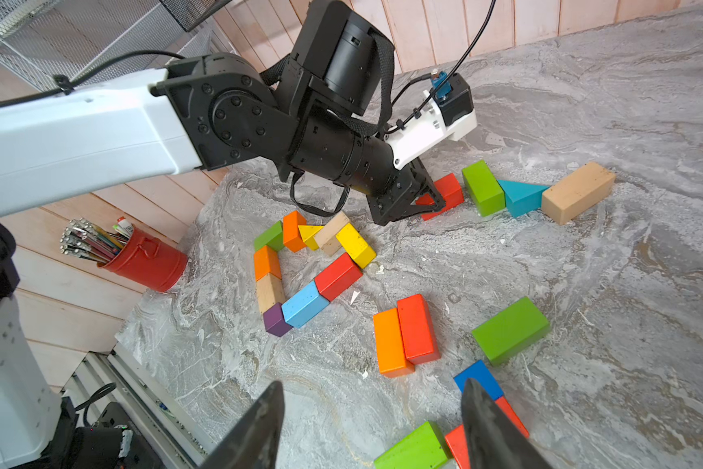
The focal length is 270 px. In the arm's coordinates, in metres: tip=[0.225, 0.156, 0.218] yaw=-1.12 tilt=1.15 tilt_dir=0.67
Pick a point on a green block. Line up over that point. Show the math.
Green block: at (519, 326)
Spot straight below the gripper: (475, 433)
Gap right in the picture ~ 0.058 m
Gap up in the picture ~ 0.073 m
Picture right, in the arm's axes = (cos(yaw), sin(yaw)) = (cos(-1.12), sin(-1.12)) = (0.436, -0.900)
Picture up, in the arm's axes = (-sin(yaw), cos(yaw)) = (0.900, 0.436)
Move = gap right * picture right + gap up * picture up = 0.058 * (0.436, -0.900) + 0.073 * (0.900, 0.436) = (0.091, -0.020) m
New position = tip + move = (0.225, 0.156) + (0.091, -0.020) = (0.316, 0.136) m
Distance to move = sqrt(0.091**2 + (-0.020)**2) = 0.093 m
Already lined up (within 0.02 m)? 0.093 >= 0.02, so no
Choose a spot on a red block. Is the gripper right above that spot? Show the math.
Red block: at (342, 273)
Spot straight below the gripper: (475, 433)
Gap right in the picture ~ -0.131 m
Gap up in the picture ~ 0.166 m
Picture right, in the arm's axes = (cos(yaw), sin(yaw)) = (cos(-1.12), sin(-1.12)) = (0.436, -0.900)
Picture up, in the arm's axes = (-sin(yaw), cos(yaw)) = (0.900, 0.436)
Move = gap right * picture right + gap up * picture up = -0.131 * (0.436, -0.900) + 0.166 * (0.900, 0.436) = (0.092, 0.190) m
New position = tip + move = (0.225, 0.156) + (0.092, 0.190) = (0.317, 0.346) m
Distance to move = sqrt(0.092**2 + 0.190**2) = 0.211 m
Lined up (within 0.02 m)? 0.211 >= 0.02, so no
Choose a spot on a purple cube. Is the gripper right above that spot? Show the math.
Purple cube: at (277, 328)
Spot straight below the gripper: (475, 433)
Gap right in the picture ~ -0.234 m
Gap up in the picture ~ 0.114 m
Picture right, in the arm's axes = (cos(yaw), sin(yaw)) = (cos(-1.12), sin(-1.12)) = (0.436, -0.900)
Picture up, in the arm's axes = (-sin(yaw), cos(yaw)) = (0.900, 0.436)
Move = gap right * picture right + gap up * picture up = -0.234 * (0.436, -0.900) + 0.114 * (0.900, 0.436) = (0.001, 0.260) m
New position = tip + move = (0.225, 0.156) + (0.001, 0.260) = (0.226, 0.416) m
Distance to move = sqrt(0.001**2 + 0.260**2) = 0.260 m
Lined up (within 0.02 m)? 0.260 >= 0.02, so no
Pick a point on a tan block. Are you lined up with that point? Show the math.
Tan block: at (584, 187)
Spot straight below the gripper: (475, 433)
Gap right in the picture ~ 0.153 m
Gap up in the picture ~ 0.192 m
Picture right, in the arm's axes = (cos(yaw), sin(yaw)) = (cos(-1.12), sin(-1.12)) = (0.436, -0.900)
Picture up, in the arm's axes = (-sin(yaw), cos(yaw)) = (0.900, 0.436)
Move = gap right * picture right + gap up * picture up = 0.153 * (0.436, -0.900) + 0.192 * (0.900, 0.436) = (0.240, -0.054) m
New position = tip + move = (0.225, 0.156) + (0.240, -0.054) = (0.465, 0.102) m
Distance to move = sqrt(0.240**2 + (-0.054)**2) = 0.246 m
Lined up (within 0.02 m)? 0.246 >= 0.02, so no
